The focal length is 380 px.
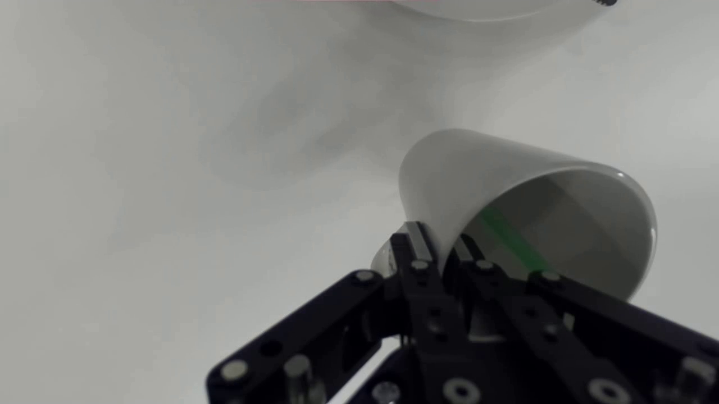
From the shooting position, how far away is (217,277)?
285mm

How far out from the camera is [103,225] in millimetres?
263

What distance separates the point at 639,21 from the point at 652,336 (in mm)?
246

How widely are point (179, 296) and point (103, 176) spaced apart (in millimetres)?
101

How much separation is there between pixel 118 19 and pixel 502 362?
0.258 m

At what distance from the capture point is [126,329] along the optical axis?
11.57 inches

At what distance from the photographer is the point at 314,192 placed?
27.0 cm

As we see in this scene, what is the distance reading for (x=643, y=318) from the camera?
100 millimetres

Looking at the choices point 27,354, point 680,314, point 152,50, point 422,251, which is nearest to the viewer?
point 422,251

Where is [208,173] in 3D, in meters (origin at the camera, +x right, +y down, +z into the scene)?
(-0.097, -0.019, 0.258)

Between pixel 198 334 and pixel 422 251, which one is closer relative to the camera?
pixel 422 251

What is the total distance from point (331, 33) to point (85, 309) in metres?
0.265

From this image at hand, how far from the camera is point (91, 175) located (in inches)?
9.87

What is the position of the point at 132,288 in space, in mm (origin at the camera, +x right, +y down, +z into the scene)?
(-162, 64, 282)

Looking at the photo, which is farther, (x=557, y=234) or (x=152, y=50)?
(x=152, y=50)

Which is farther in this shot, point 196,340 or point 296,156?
point 196,340

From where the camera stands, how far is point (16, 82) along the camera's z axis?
0.227 m

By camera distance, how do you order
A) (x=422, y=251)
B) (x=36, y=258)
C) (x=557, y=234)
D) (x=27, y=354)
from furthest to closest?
(x=27, y=354) > (x=36, y=258) > (x=557, y=234) > (x=422, y=251)

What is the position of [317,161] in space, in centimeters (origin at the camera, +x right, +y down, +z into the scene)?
(-2.5, -2.7, 26.2)

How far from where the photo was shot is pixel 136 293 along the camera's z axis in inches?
11.17

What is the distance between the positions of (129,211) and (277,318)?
133 mm

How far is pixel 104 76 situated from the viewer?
0.757 ft

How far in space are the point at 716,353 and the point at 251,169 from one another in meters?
0.236
